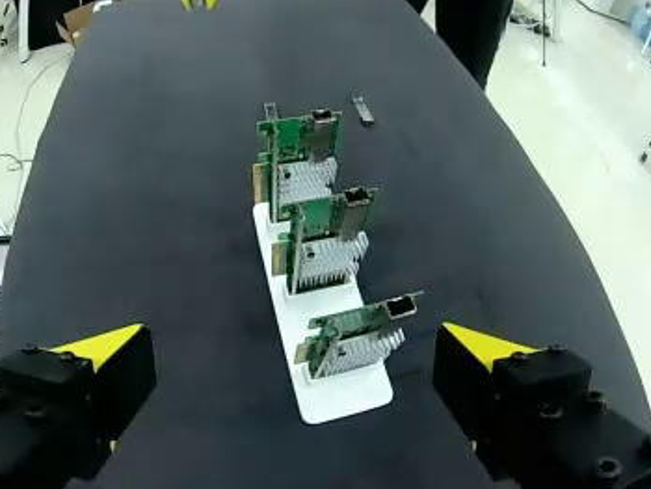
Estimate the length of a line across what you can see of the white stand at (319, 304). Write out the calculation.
True span ≈ 7.8 cm
Edge pixels: (278, 317), (360, 293)
Apparent span = √((360 - 278)² + (317 - 293)²) = 85 px
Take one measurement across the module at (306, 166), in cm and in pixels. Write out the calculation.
True span ≈ 6.5 cm
Edge pixels: (256, 162), (335, 169)
Apparent span = √((335 - 256)² + (169 - 162)²) = 79 px
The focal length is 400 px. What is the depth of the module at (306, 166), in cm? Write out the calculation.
Distance = focal length · true span / apparent span = 400 · 6.5 / 79 = 32.9 cm
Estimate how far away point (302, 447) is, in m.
0.271
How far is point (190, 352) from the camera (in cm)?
31.5
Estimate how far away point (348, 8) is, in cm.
71.9
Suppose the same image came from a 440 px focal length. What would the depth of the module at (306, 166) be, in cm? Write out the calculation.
Distance = focal length · true span / apparent span = 440 · 6.5 / 79 = 36.2 cm
